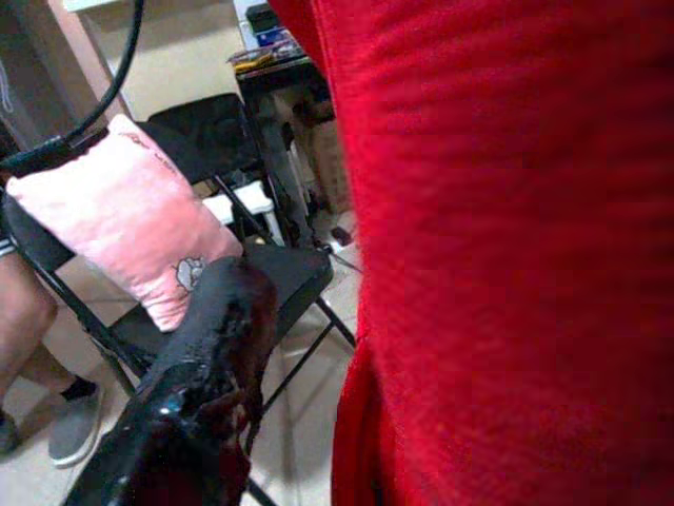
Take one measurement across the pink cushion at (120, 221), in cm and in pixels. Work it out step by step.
Physical size ≈ 25.0 cm
Edge pixels: (87, 260), (172, 162)
Apparent size = √((172 - 87)² + (260 - 162)²) = 130 px
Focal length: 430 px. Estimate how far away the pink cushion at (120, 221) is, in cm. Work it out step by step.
Distance = focal length × physical size / apparent size = 430 × 25.0 / 130 = 82.7 cm
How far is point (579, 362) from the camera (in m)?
0.065
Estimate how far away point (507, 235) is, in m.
0.065
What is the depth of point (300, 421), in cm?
101.5
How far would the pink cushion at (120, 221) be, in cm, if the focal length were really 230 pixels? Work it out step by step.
Distance = focal length × physical size / apparent size = 230 × 25.0 / 130 = 44.2 cm
